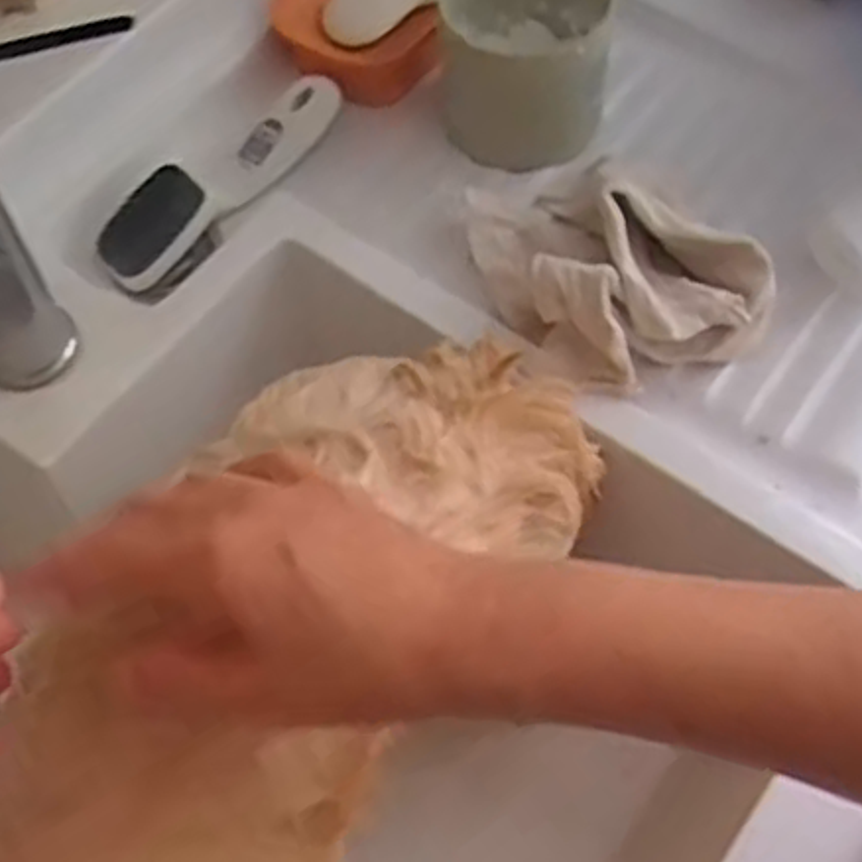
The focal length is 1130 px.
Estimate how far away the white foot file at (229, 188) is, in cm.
65.3
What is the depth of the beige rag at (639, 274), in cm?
58.0
